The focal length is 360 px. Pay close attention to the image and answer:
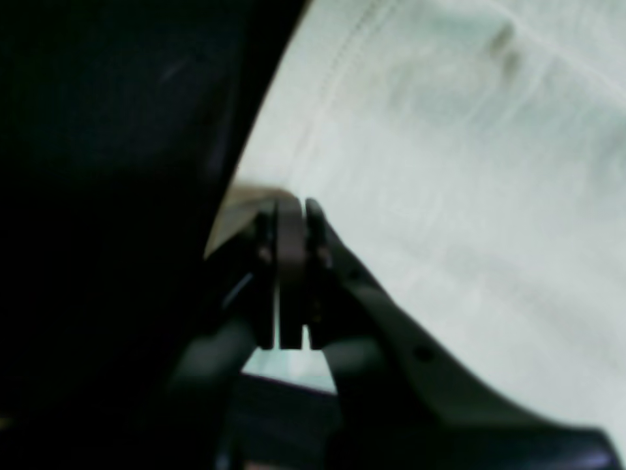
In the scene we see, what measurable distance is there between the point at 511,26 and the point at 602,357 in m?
0.14

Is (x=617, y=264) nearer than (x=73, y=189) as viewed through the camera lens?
No

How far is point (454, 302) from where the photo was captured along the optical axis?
14.4 centimetres

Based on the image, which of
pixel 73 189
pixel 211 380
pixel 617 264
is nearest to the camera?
pixel 211 380

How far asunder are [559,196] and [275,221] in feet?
0.36

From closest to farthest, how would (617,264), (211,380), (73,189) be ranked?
(211,380)
(73,189)
(617,264)

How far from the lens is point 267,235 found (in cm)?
9.4

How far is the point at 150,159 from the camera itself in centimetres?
10.6

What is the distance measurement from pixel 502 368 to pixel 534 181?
77 millimetres

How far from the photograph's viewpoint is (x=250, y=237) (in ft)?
0.30

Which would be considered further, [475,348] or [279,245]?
[475,348]

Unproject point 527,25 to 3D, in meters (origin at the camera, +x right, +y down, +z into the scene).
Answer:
(0.070, -0.069, 0.121)

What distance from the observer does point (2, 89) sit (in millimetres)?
96

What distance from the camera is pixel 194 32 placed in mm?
102

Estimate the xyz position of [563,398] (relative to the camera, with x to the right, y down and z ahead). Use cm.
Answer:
(10.7, 7.0, 15.8)

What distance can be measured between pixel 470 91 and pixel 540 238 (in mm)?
62

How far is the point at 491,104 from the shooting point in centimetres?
12.8

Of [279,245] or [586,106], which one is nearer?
[279,245]

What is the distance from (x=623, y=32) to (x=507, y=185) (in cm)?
6.3

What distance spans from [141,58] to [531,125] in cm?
13.1

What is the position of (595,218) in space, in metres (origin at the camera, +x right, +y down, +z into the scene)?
(0.107, -0.006, 0.142)

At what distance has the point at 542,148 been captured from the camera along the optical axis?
13.3 centimetres

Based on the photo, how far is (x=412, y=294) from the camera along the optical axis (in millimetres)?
139
